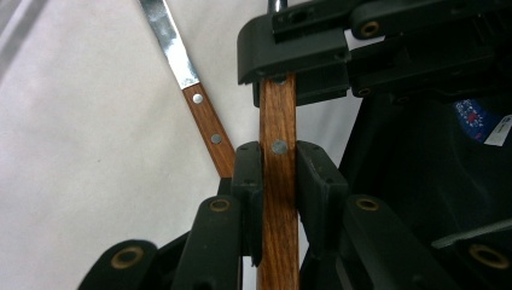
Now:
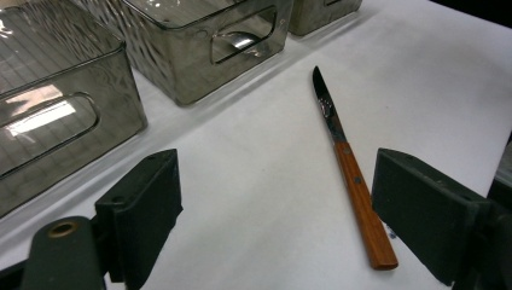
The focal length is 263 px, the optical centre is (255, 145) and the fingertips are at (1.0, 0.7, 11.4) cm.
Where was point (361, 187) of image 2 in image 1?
[222, 147]
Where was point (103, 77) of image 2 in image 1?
out of view
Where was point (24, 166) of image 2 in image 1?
out of view
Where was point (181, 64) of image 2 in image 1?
out of view
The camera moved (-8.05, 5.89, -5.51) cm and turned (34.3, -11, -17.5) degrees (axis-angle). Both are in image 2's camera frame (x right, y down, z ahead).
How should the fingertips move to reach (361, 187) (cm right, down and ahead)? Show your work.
In image 1: (222, 147)
Lens distortion: small
Without the rotation = (222, 147) rotated by (-34.3, 11, 17.5) degrees = (245, 319)
Shift in y = 319 - 187 = 132 px
Pixels from centre = 319 - 145 = 174 px
Depth = (focal length × move down - pixels from centre × move ahead) / shift = (263 × 5.89 - 174 × (-5.51)) / 132 = (1549.07 - (-958.74)) / 132 = 2507.81 / 132 = 19.0 cm
Right of the camera = (x - centre x) × depth / focal length = (361 - 255) × 19.0 / 263 = 7.7 cm
Down from the camera = (y - centre y) × depth / focal length = (187 - 145) × 19.0 / 263 = 3.0 cm
Offset = (right, down, depth) - fingertips = (7.7, 3.0, 19.0) - (1.0, 0.7, 11.4) = (6.7, 2.3, 7.6) cm
Between the fingers? no
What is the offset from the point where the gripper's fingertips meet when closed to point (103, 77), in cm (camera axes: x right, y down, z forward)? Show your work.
In image 1: out of view, so can't triangulate
Depth ≈ 16.1 cm
Right of the camera = (x - centre x) × depth / focal length = (103 - 255) × 16.1 / 263 = -9.3 cm
Down from the camera = (y - centre y) × depth / focal length = (77 - 145) × 16.1 / 263 = -4.2 cm
Offset = (right, down, depth) - fingertips = (-9.3, -4.2, 16.1) - (1.0, 0.7, 11.4) = (-10.3, -4.9, 4.7) cm
Between the fingers? no
